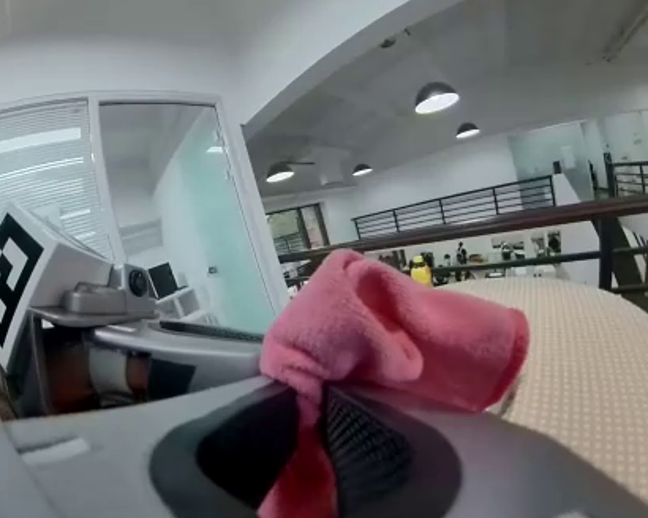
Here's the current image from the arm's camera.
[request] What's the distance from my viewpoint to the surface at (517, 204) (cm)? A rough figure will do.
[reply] approximately 574 cm
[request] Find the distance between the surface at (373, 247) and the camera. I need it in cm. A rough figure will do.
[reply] approximately 156 cm
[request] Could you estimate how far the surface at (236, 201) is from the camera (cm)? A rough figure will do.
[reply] approximately 197 cm
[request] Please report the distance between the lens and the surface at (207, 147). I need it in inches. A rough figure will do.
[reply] approximately 78 in
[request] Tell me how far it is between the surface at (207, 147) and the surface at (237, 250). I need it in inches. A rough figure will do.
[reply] approximately 40 in
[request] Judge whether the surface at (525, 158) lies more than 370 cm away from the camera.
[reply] yes
